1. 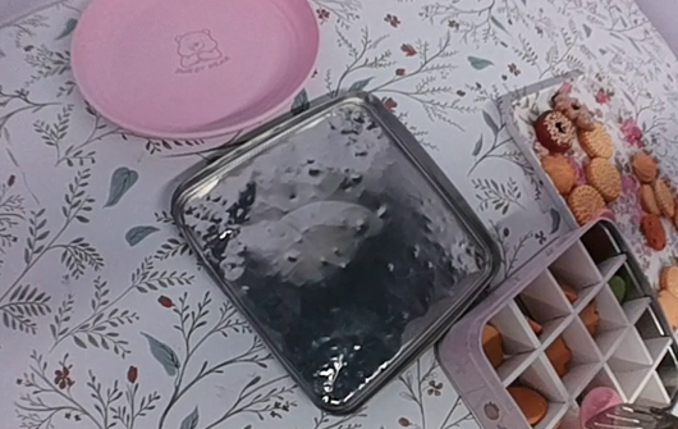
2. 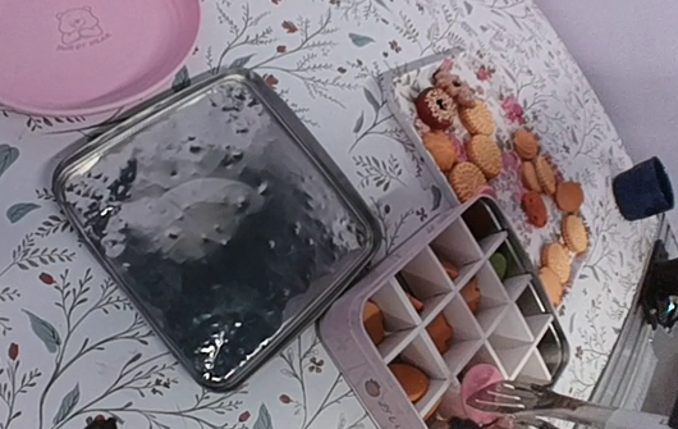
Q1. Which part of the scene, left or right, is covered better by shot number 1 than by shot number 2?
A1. left

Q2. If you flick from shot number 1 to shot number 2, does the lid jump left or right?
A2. left

